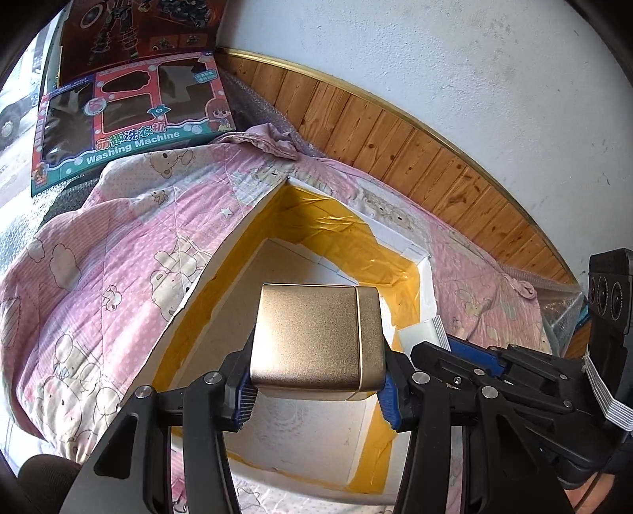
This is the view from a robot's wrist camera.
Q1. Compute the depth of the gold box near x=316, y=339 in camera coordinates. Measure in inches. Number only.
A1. 3.6

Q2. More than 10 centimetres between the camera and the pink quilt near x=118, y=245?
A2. Yep

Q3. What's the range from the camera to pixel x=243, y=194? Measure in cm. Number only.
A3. 43.5

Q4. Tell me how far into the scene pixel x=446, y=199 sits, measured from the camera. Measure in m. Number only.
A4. 0.630

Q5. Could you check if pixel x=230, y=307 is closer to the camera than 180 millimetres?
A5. Nope

